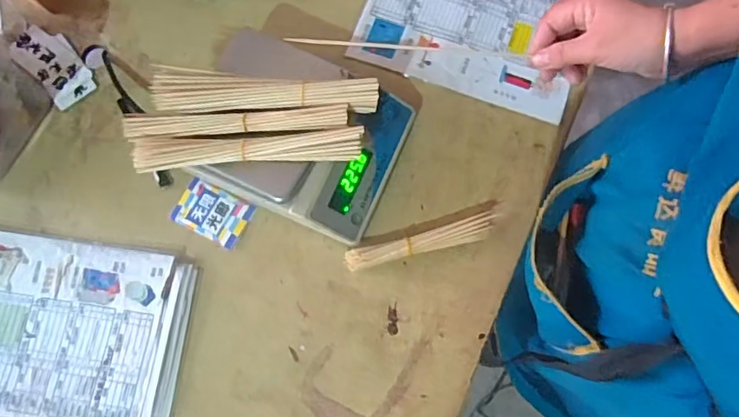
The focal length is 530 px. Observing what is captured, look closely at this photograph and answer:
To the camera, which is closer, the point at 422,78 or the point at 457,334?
the point at 457,334

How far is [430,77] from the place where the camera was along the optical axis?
0.69m

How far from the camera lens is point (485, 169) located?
67.2 centimetres

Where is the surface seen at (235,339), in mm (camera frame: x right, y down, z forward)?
(-156, 152, 625)

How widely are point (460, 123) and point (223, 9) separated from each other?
0.36 metres

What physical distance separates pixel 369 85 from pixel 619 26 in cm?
25.6

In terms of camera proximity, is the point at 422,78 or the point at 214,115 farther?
the point at 422,78

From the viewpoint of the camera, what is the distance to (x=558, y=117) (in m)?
0.68

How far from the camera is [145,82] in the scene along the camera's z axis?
0.70 metres

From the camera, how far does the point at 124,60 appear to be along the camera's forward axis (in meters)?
0.71

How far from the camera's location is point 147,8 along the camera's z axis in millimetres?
713

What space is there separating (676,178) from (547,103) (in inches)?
12.80

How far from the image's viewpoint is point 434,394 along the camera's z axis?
61.0 centimetres

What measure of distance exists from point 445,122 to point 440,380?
1.042 feet

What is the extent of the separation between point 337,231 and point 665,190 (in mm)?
345

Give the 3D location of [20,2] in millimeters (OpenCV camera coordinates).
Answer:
(-484, -286, 724)

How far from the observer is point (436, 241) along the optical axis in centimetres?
63.0

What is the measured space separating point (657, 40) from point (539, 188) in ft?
0.85

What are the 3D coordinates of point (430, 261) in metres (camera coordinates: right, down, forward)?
(0.074, 0.064, 0.639)

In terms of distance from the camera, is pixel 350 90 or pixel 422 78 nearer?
pixel 350 90

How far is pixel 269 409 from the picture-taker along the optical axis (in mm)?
607
